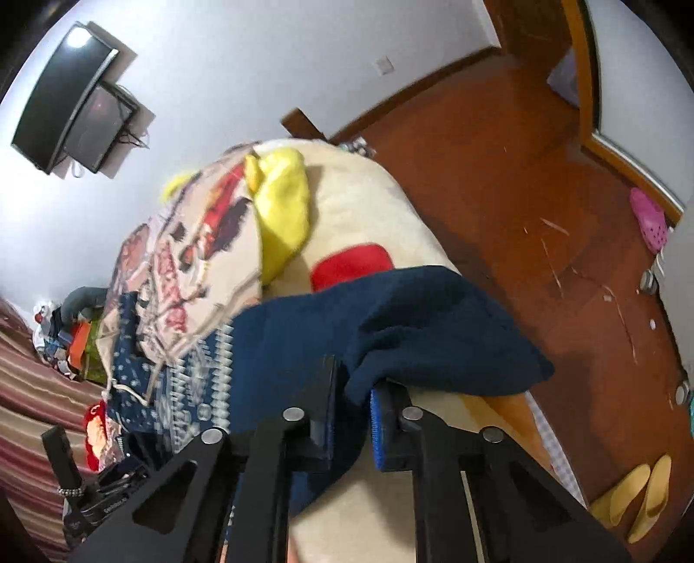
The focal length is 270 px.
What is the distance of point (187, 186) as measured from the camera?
0.474 metres

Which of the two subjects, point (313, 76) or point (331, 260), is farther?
point (313, 76)

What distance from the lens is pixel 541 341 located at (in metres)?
0.514

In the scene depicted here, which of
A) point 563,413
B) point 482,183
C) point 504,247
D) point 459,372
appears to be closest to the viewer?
point 459,372

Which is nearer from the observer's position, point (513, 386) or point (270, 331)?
point (513, 386)

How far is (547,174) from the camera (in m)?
0.641

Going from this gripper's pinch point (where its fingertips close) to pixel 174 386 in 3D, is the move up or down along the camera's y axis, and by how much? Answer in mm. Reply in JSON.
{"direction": "down", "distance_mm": 39}

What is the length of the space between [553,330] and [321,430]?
66.6cm

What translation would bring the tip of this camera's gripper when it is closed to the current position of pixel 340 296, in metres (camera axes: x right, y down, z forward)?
(-0.007, -0.034, 0.025)

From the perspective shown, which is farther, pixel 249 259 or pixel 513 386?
pixel 249 259

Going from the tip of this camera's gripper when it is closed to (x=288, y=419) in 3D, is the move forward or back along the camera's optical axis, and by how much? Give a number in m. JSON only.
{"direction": "back", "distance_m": 0.057}

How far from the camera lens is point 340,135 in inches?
49.76

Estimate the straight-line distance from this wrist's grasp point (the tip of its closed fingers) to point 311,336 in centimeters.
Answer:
3.1

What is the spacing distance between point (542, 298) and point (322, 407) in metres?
0.682

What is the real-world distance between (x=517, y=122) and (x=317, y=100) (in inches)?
37.32

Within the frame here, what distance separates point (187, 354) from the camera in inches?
7.02

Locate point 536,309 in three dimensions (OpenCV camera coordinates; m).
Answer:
(0.466, 0.044, 0.549)

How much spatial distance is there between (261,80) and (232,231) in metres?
1.154

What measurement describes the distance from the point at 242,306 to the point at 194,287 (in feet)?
0.456

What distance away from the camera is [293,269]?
269 millimetres

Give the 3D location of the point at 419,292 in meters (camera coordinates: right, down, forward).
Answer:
(0.033, 0.000, 0.126)

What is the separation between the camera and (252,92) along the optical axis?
931mm

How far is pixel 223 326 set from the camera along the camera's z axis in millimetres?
172

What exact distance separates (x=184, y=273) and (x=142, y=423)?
22.2 cm

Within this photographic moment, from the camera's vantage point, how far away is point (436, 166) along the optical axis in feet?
2.956

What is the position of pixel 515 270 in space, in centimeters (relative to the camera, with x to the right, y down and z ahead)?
(44.3, -5.7, 61.5)

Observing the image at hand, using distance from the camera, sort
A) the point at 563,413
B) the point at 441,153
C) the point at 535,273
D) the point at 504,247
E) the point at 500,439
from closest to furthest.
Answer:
the point at 500,439
the point at 563,413
the point at 535,273
the point at 504,247
the point at 441,153
